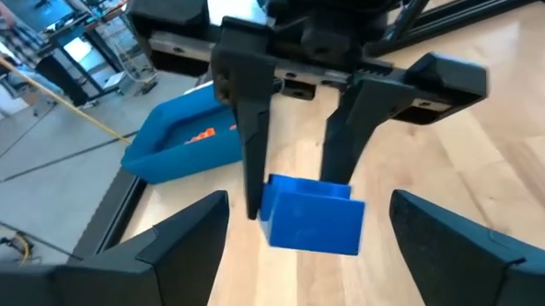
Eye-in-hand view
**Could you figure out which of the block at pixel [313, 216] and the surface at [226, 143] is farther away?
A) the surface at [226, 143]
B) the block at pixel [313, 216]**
A

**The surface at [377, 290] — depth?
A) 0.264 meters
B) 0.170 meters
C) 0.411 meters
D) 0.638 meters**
A

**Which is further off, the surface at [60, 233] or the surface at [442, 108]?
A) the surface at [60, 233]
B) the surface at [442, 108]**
A

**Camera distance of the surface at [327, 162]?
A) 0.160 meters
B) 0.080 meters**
A

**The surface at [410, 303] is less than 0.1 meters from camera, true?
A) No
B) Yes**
A

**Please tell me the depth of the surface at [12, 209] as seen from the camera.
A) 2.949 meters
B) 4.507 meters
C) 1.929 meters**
A

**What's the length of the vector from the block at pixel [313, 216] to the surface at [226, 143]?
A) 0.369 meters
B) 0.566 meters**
A

